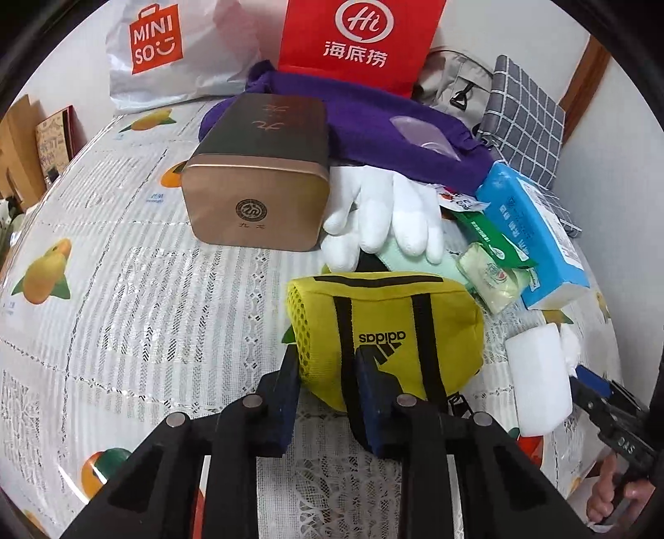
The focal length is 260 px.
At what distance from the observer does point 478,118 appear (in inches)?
12.97

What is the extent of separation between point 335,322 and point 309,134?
11.0 cm

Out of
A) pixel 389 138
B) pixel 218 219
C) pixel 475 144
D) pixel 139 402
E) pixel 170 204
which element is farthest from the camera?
pixel 475 144

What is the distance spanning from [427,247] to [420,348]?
79 mm

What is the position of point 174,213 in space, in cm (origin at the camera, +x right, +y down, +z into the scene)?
(-11.5, -5.6, 16.1)

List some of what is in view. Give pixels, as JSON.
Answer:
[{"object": "soft yellow mesh bag", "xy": [386, 332]}]

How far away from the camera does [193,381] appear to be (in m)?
0.11

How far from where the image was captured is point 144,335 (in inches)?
4.52

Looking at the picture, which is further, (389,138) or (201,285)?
(389,138)

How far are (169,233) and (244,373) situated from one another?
0.366 feet

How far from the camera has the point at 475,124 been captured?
0.34m

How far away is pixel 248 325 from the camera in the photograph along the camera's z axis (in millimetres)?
133

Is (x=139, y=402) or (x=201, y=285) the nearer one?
(x=139, y=402)

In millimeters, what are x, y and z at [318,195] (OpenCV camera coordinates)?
(-5, -48, 127)

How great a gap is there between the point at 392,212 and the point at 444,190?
0.364 feet

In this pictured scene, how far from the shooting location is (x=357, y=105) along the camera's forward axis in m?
0.32

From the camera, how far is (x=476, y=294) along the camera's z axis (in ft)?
0.58

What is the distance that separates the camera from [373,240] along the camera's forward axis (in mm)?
151
